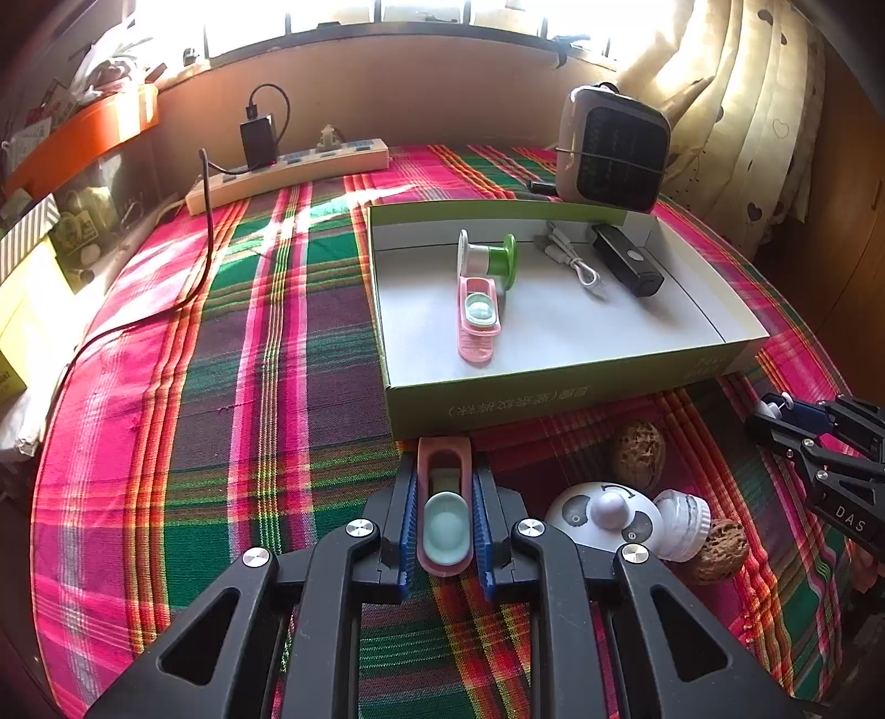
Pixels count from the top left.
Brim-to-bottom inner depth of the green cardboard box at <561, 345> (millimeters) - 36 millimeters
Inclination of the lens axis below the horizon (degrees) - 49°
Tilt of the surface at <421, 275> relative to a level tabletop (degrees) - 2°
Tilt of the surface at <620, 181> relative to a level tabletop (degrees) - 84°
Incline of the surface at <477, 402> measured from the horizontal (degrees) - 89°
